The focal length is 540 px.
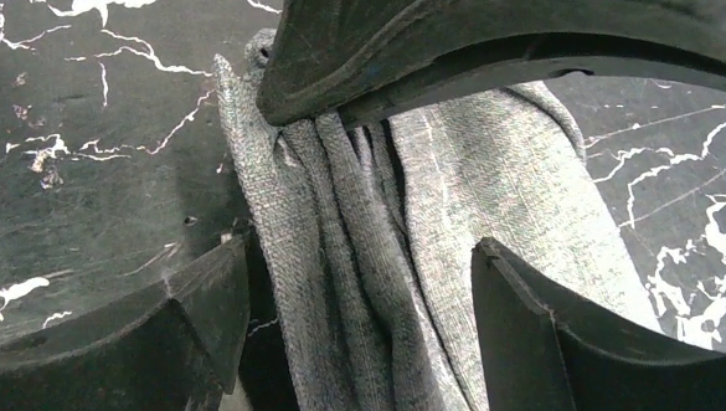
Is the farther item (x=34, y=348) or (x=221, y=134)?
(x=221, y=134)

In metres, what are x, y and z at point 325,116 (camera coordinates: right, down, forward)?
(-0.009, -0.023, 0.139)

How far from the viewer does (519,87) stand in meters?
0.196

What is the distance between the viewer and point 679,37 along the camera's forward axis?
2.40 inches

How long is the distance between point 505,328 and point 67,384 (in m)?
0.076

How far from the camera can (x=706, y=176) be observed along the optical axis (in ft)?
0.850

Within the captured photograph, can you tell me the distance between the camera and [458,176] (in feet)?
0.628

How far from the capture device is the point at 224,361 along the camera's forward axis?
12.2cm

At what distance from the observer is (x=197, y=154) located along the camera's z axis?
0.187 meters

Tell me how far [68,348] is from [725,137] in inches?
12.18

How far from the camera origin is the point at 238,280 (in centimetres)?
13.4

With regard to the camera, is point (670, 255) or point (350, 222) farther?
point (670, 255)

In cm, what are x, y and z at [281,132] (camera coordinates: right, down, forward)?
(-2.1, -1.9, 14.2)

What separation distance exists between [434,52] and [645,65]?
37mm

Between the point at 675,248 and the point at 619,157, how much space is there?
0.049m

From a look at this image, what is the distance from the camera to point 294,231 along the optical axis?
0.433ft

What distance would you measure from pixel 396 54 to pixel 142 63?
0.406 feet

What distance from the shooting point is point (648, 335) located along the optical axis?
7.7 cm

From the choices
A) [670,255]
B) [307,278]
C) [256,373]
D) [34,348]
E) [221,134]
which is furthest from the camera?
[670,255]

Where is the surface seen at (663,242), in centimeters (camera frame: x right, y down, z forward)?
(13.6, 1.7, 23.8)

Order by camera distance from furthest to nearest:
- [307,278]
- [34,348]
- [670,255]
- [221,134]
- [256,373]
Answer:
[670,255] → [221,134] → [256,373] → [307,278] → [34,348]

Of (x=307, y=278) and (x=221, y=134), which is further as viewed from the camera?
(x=221, y=134)

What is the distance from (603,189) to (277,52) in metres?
0.165
